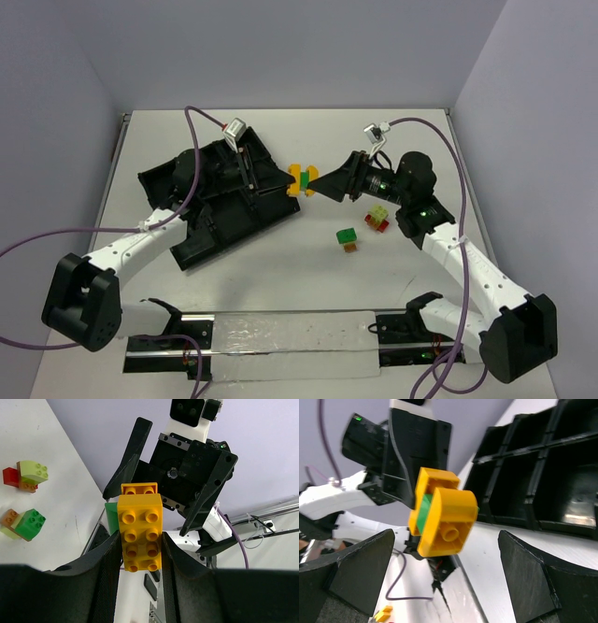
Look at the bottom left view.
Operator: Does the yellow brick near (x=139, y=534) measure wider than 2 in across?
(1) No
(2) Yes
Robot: 1
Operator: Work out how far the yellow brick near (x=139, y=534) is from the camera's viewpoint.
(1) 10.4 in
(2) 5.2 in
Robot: 2
